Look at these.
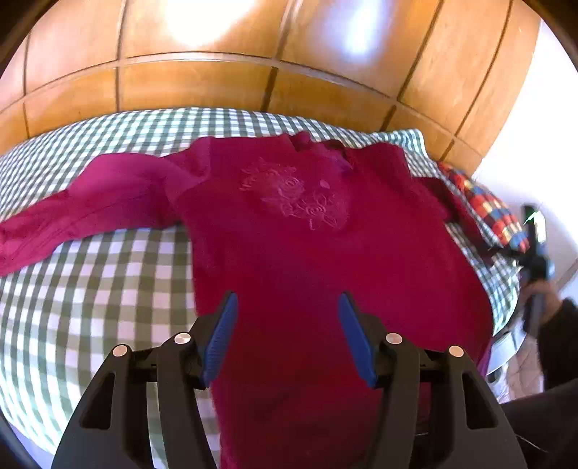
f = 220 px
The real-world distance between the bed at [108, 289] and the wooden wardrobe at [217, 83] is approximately 0.479 m.
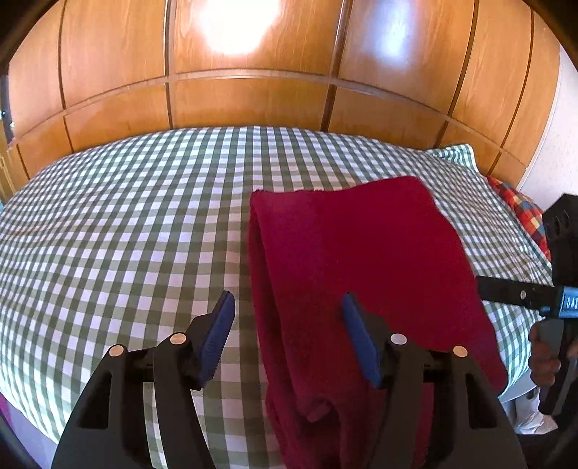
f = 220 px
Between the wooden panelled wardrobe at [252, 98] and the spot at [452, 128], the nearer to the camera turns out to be the wooden panelled wardrobe at [252, 98].
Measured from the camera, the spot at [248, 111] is 0.469 m away.
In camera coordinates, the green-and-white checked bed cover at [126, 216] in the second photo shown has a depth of 0.260 m.
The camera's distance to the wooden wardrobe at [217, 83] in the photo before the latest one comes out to 0.394 m.
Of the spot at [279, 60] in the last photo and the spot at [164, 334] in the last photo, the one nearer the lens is the spot at [164, 334] in the last photo.
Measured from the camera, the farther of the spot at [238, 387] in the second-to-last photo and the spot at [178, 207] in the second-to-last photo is the spot at [178, 207] in the second-to-last photo.
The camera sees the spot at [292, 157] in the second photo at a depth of 0.385 m.
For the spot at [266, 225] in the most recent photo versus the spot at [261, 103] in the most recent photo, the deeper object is the spot at [261, 103] in the most recent photo.
